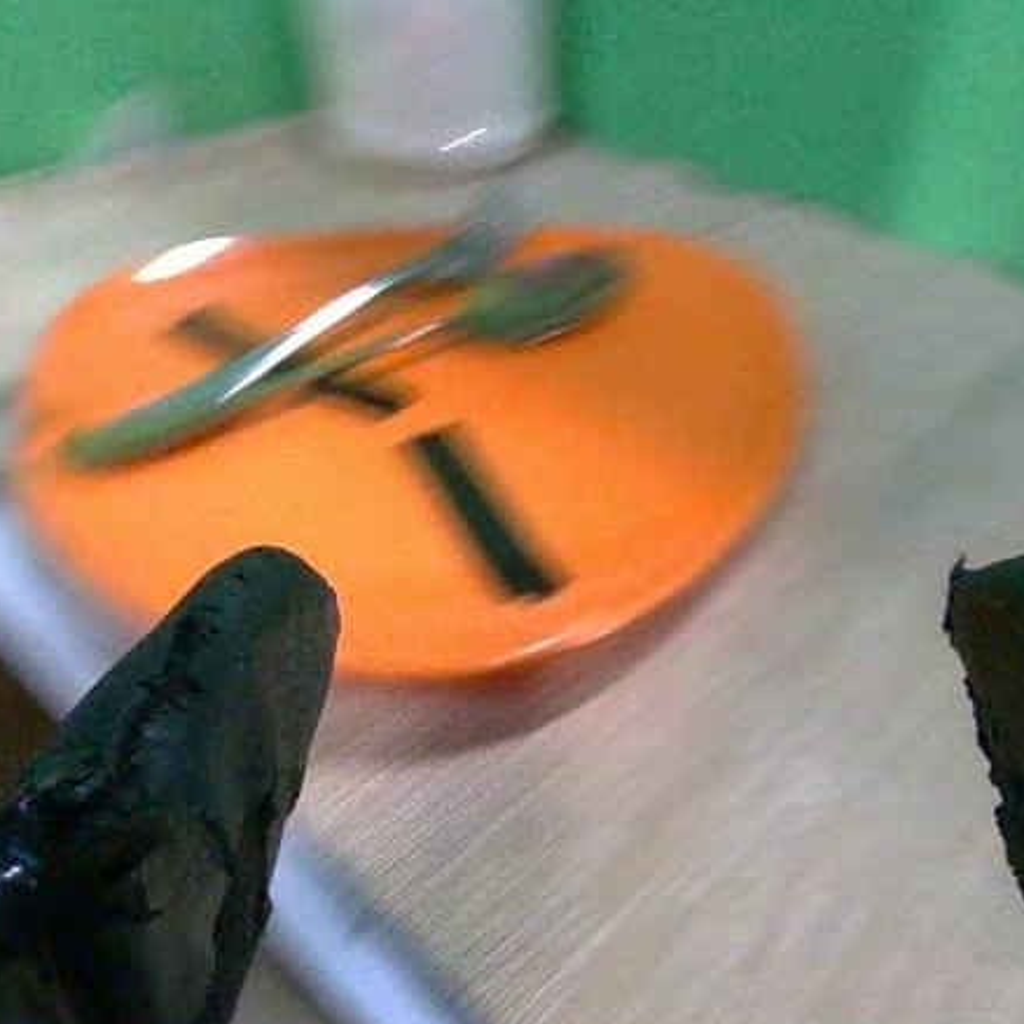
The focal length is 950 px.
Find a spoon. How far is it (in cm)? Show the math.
Location: (536, 300)
Opposite edges: (67, 458), (623, 272)
Size in the image = √((623 − 67)² + (458 − 272)²) = 586 px
True size ≈ 18.9 cm
Depth = focal length × true size ÷ size in the image = 950 × 18.9 ÷ 586 = 30.6 cm
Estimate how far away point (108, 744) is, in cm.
6.4
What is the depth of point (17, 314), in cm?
35.6
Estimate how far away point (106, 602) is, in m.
0.238
